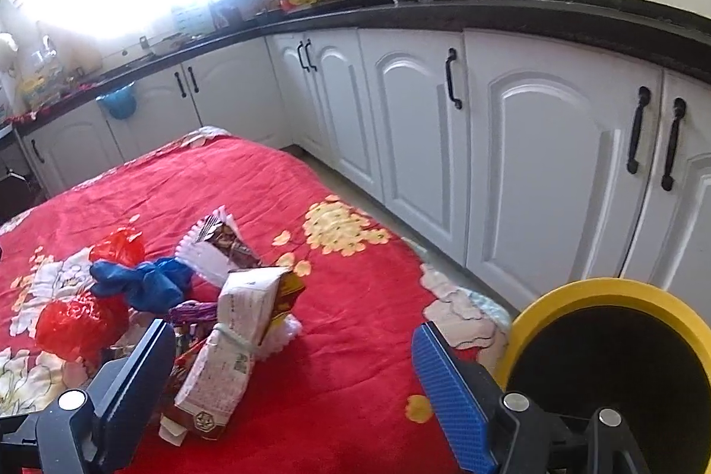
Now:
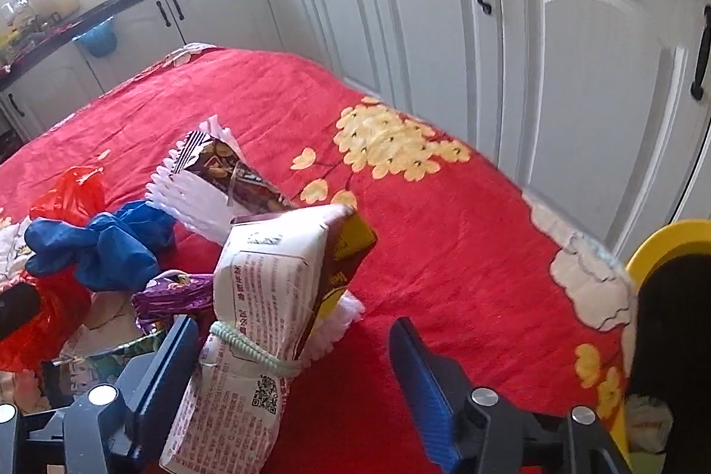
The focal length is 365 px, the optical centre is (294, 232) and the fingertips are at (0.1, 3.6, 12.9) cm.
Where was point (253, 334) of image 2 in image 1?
[237, 330]
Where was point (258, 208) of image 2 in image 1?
[245, 267]
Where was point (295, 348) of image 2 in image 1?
[259, 339]
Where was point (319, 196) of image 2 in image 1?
[288, 263]
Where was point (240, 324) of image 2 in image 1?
[231, 324]
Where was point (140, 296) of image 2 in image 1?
[175, 310]
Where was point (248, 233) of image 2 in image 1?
[238, 278]
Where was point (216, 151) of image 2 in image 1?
[223, 230]
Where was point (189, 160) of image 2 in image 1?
[206, 235]
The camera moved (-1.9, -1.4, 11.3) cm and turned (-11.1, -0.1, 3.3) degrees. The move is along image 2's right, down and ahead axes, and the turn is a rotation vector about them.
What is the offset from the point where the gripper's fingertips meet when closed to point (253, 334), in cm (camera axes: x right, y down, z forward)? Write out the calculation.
Match in image 1: (237, 330)
Lens distortion: small
Without the rotation = (237, 330) rotated by (11.1, 0.1, -3.3) degrees = (243, 260)
Parallax in y = 260 − 334 = -74 px
Pixels from centre = 260 − 232 = 28 px
Depth = (focal length × move down − pixels from centre × move ahead) ÷ parallax = (365 × (-1.4) − 28 × 11.3) ÷ (-74) = (-511 − 316.4) ÷ (-74) = -827.4 ÷ (-74) = 11.2 cm
Right of the camera = (x − centre x) × depth ÷ focal length = (253 − 294) × 11.2 ÷ 365 = -1.3 cm
Down from the camera = (y − centre y) × depth ÷ focal length = (334 − 232) × 11.2 ÷ 365 = 3.1 cm
From the fingertips = (right, down, depth) − fingertips = (-1.3, 3.1, 11.2) − (0.1, 3.6, 12.9) = (-1.4, -0.5, -1.7) cm
Between the fingers? yes
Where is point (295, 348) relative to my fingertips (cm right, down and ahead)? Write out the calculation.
Match in image 1: (259, 339)
Lens distortion: small
Without the rotation = (259, 339) rotated by (11.1, 0.1, -3.3) degrees = (265, 267)
Parallax in y = 267 − 348 = -81 px
Pixels from centre = 267 − 232 = 35 px
Depth = (focal length × move down − pixels from centre × move ahead) ÷ parallax = (365 × (-1.4) − 35 × 11.3) ÷ (-81) = (-511 − 395.5) ÷ (-81) = -906.5 ÷ (-81) = 11.2 cm
Right of the camera ≈ 0.1 cm
Down from the camera ≈ 3.7 cm
From the fingertips = (right, down, depth) − fingertips = (0.1, 3.7, 11.2) − (0.1, 3.6, 12.9) = (0.0, 0.1, -1.7) cm
Between the fingers? yes
